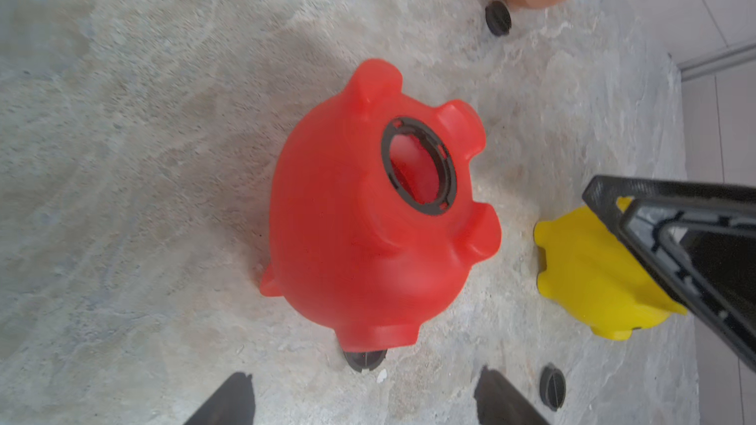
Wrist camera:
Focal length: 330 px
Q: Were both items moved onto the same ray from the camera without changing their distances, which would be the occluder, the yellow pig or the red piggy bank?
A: the red piggy bank
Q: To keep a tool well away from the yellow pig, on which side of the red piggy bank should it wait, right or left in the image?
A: left
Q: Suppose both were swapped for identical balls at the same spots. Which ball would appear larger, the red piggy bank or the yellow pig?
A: the red piggy bank
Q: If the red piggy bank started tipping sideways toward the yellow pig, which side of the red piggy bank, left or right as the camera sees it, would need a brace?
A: right
